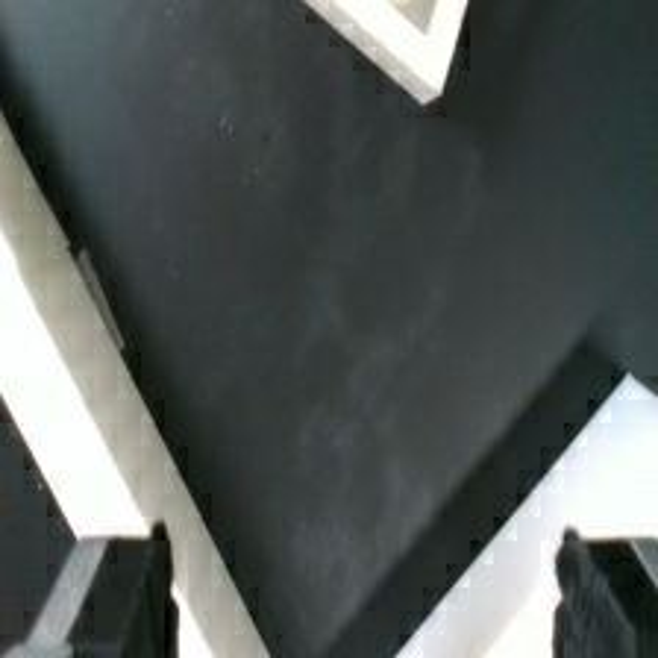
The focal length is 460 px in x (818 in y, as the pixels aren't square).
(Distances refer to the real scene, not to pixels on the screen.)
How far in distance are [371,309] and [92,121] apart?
0.351ft

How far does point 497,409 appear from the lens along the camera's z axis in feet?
0.583

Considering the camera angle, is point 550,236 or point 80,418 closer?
point 80,418

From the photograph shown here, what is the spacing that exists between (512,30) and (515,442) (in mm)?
85

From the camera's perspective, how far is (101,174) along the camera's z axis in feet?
0.550

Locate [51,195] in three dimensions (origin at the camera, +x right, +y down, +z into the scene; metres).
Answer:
(-0.102, -0.026, 0.169)

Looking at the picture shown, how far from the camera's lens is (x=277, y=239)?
0.170 metres

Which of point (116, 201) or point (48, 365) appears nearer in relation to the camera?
point (48, 365)

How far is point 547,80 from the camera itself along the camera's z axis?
6.47 inches

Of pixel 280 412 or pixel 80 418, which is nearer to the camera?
pixel 80 418

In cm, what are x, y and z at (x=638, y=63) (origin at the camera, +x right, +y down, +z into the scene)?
(10.8, -5.2, 16.4)

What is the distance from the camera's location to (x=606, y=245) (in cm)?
17.1

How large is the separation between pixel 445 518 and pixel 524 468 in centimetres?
3.2

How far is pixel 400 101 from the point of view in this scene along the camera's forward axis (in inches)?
6.50

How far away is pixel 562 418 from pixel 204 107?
5.84 inches

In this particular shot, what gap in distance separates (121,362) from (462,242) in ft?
0.422

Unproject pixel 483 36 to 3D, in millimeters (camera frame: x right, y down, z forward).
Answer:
(52, -56, 162)

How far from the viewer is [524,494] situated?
0.594ft

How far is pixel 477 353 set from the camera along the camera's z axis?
0.175 meters

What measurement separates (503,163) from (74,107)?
0.153m

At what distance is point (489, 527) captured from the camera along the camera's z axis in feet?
0.600
